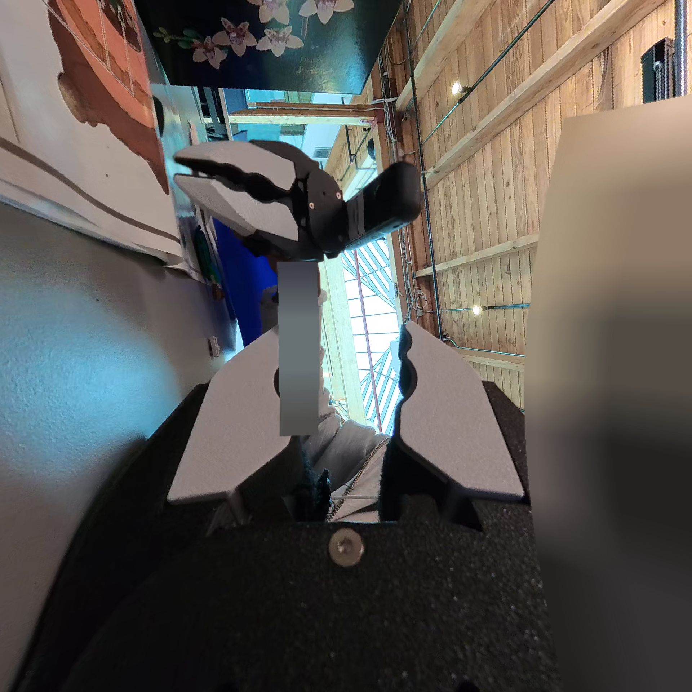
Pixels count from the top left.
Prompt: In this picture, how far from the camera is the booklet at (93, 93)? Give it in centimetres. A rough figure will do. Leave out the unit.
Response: 9

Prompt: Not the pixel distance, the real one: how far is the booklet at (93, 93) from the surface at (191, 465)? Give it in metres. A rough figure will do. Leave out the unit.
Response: 0.11

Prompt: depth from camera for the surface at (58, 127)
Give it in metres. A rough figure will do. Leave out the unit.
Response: 0.07

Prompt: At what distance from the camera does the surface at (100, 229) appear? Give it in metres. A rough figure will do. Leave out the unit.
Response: 0.09

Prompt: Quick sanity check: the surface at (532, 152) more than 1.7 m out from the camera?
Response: Yep

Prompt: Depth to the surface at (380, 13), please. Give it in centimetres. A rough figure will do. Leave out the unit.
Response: 23

